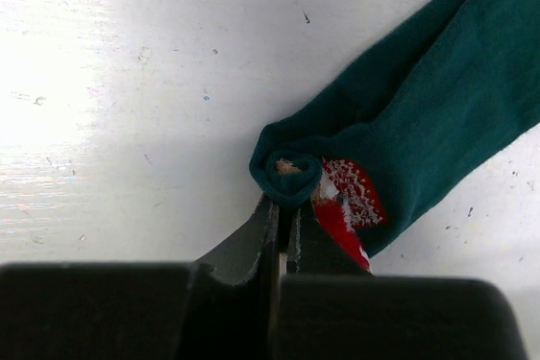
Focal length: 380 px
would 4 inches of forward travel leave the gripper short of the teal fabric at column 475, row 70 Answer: no
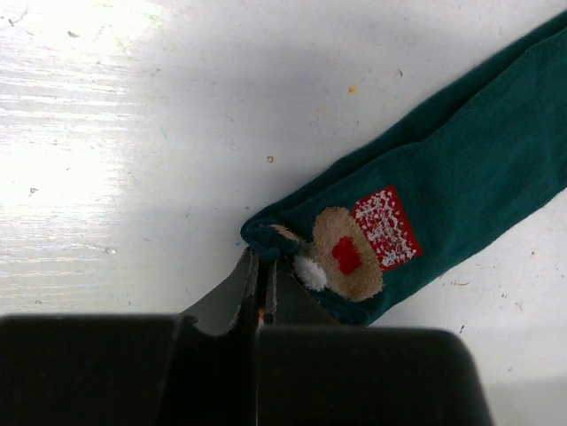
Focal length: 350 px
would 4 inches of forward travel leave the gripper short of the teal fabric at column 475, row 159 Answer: no
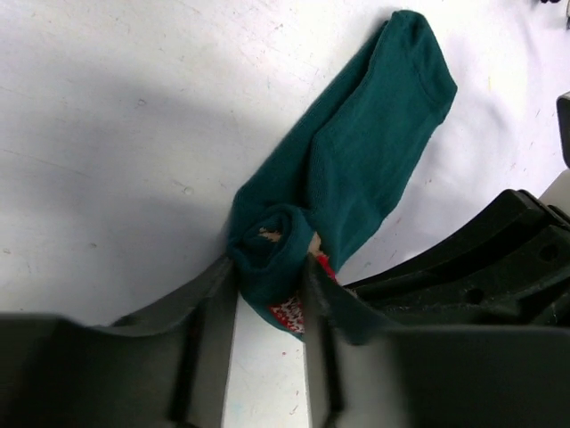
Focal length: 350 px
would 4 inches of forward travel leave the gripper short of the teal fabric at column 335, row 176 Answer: no
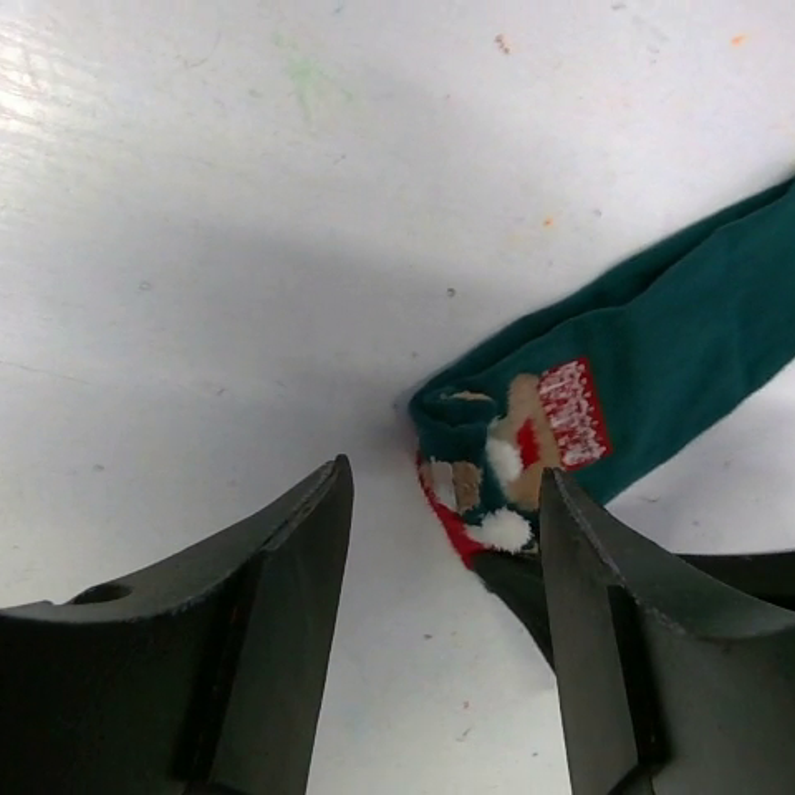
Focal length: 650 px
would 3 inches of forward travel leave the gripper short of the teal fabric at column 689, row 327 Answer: yes
